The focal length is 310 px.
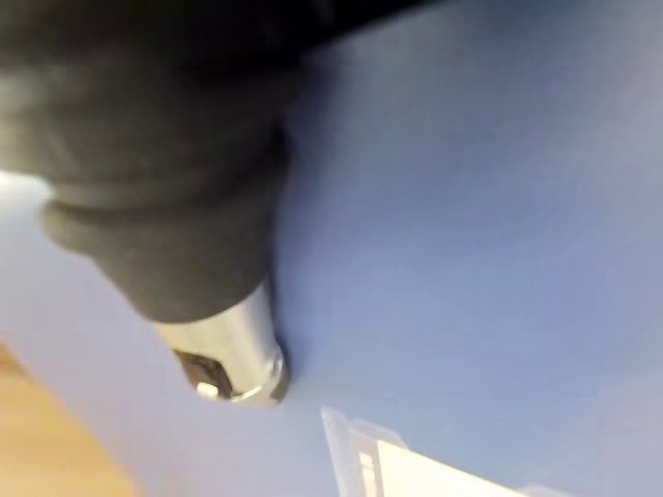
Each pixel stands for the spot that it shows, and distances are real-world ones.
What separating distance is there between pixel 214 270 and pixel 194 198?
0.060 ft

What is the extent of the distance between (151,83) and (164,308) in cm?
4.6

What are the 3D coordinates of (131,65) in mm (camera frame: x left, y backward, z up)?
(29, -47, 29)

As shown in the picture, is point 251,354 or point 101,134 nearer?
point 101,134

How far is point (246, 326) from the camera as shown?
83mm

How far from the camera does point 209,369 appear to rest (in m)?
0.096

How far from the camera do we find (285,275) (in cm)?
9.7

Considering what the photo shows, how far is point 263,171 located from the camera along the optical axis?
62mm

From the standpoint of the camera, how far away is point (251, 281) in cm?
7.3

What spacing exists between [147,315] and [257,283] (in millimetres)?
27

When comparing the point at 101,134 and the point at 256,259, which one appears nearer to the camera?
the point at 101,134

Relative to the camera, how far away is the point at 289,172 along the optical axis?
0.239 feet

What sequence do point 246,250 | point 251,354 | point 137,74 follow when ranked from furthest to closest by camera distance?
point 251,354 > point 246,250 > point 137,74

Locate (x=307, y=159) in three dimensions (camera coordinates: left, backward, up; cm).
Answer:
(0.4, -7.5, 2.4)

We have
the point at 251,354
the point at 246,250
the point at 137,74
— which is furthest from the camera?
the point at 251,354

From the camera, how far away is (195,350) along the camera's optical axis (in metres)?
0.088

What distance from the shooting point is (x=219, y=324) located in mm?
79

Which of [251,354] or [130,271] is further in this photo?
[251,354]

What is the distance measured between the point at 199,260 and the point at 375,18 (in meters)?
0.056

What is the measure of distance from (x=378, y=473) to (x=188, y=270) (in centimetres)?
11.0

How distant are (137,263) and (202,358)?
42mm

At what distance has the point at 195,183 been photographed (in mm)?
53

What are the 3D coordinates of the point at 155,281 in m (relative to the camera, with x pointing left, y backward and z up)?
(0.035, -0.065, -0.004)
